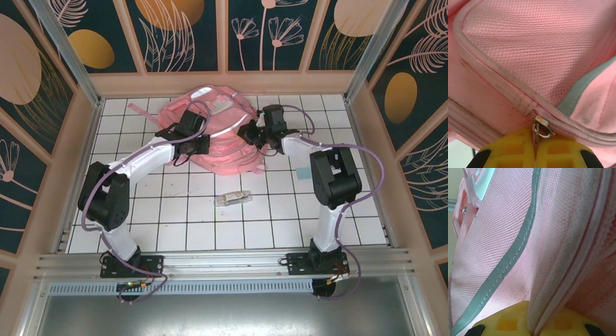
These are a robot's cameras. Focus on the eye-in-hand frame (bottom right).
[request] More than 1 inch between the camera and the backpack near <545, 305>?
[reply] yes
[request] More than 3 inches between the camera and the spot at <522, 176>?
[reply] yes
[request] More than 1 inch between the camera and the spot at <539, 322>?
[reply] yes
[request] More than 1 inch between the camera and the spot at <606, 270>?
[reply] yes
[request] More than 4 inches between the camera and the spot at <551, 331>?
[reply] no
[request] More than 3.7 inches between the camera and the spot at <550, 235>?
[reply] no
